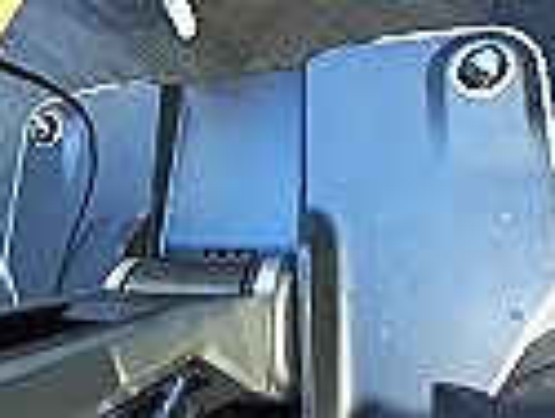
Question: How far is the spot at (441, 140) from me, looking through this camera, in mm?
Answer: 381 mm.

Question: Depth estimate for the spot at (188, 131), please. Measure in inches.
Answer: 17.8 in.

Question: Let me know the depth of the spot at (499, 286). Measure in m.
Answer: 0.348 m.

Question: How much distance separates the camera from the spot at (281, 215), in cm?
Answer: 42.3 cm.

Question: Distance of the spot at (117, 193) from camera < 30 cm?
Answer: No.

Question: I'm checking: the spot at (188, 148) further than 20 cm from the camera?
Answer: Yes.

